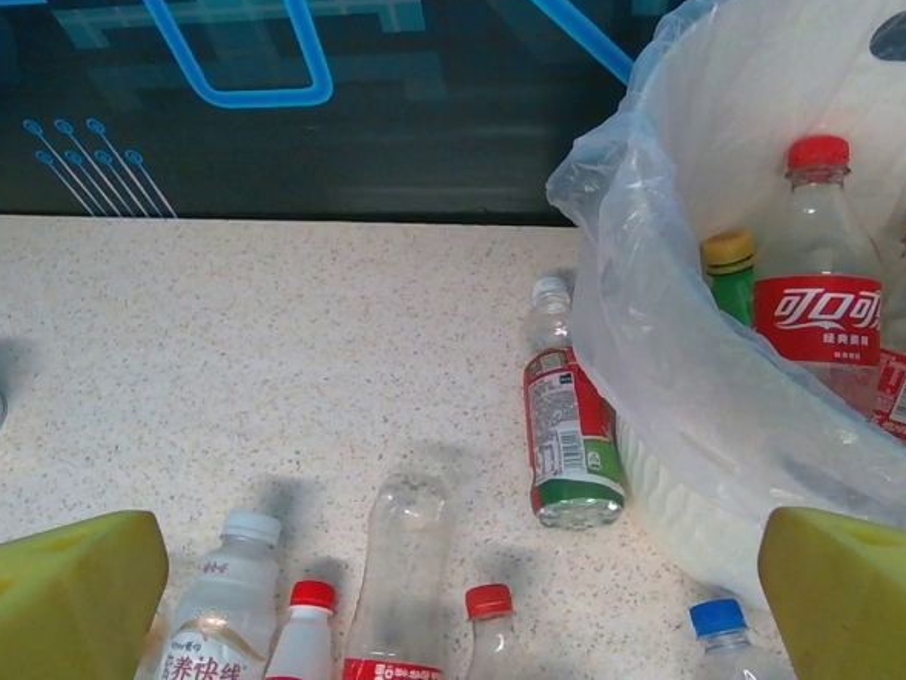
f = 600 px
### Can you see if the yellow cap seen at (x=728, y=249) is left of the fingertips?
No

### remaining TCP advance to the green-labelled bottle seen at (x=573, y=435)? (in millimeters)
265 mm in the pointing direction.

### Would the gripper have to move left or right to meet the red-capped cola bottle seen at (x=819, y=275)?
My answer: right.

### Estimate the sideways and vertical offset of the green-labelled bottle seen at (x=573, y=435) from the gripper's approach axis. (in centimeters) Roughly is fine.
It's 8 cm right and 18 cm down in the gripper's frame.

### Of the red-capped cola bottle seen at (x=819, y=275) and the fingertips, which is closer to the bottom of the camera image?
The fingertips are closer to the bottom edge than the red-capped cola bottle seen at (x=819, y=275).

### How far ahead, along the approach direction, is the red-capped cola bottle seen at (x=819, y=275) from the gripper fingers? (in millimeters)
About 223 mm.

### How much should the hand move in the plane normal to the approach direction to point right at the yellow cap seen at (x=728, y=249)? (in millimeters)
The in-plane displacement from the gripper axis to the yellow cap seen at (x=728, y=249) amounts to 174 mm right and 58 mm down.

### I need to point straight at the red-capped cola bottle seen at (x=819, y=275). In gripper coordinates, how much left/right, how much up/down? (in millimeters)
It's 190 mm right and 46 mm down.

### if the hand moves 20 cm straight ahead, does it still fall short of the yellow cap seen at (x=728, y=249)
Yes

